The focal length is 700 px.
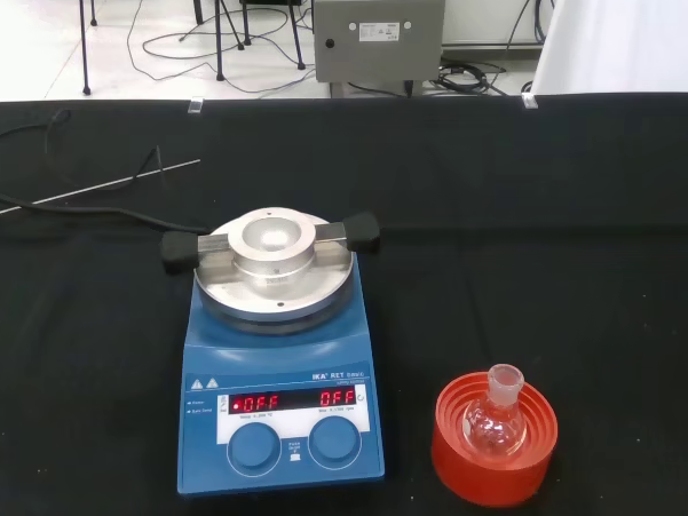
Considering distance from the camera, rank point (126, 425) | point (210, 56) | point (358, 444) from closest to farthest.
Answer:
point (358, 444), point (126, 425), point (210, 56)

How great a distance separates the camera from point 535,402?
562 millimetres

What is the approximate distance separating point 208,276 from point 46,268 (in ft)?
0.799

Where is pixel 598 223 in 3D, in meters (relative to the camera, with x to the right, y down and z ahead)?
(0.296, -0.040, 0.817)

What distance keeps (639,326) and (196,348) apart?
0.427m

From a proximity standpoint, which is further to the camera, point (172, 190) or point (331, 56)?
point (331, 56)

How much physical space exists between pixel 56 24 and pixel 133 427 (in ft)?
9.146

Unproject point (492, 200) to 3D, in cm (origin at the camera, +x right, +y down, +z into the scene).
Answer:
(18.1, -7.0, 85.2)

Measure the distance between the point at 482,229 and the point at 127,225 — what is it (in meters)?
0.408

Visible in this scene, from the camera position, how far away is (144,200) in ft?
2.779

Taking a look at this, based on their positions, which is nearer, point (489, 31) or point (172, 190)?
point (172, 190)

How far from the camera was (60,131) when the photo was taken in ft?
3.183

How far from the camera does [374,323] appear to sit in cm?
69.1

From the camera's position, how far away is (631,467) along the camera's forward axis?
569 mm

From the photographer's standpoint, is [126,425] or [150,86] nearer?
[126,425]

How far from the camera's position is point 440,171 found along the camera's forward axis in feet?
2.959

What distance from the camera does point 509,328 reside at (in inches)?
27.03

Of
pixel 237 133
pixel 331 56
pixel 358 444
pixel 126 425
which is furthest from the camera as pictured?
pixel 331 56

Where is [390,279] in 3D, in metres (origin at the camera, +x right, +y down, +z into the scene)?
(0.050, 0.023, 0.740)

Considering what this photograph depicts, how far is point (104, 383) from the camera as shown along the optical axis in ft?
2.070

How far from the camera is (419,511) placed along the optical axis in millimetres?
537

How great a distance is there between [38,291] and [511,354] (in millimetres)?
478

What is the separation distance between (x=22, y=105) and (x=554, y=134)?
758 mm
